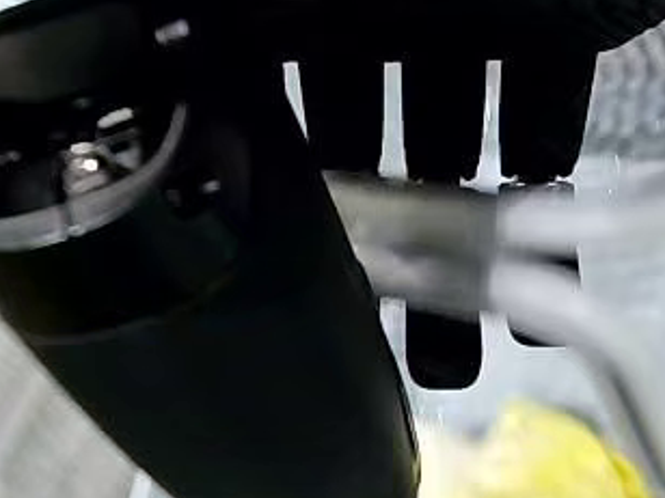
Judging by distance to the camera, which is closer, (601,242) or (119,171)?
(119,171)

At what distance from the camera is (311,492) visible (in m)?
0.082

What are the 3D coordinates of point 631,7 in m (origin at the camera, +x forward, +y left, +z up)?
(0.063, -0.030, 0.024)

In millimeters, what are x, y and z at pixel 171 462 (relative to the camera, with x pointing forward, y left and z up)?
(76, 18, -25)

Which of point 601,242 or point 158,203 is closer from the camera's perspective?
point 158,203

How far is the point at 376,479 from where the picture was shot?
3.42 inches

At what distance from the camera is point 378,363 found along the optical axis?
3.21 inches

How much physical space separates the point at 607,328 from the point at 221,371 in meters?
0.085

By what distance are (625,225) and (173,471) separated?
0.091 m

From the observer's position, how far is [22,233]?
0.057 meters

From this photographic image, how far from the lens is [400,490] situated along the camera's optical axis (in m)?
0.092

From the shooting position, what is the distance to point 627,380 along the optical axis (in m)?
0.150

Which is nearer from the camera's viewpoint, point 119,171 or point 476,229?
point 119,171

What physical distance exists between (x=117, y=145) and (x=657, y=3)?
53 mm

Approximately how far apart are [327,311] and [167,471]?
0.027 metres

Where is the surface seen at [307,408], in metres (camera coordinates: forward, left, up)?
(0.075, 0.003, -0.018)

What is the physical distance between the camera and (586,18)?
0.067 m

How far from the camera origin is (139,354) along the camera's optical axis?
6.4 centimetres

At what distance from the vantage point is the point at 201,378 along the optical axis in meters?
0.067
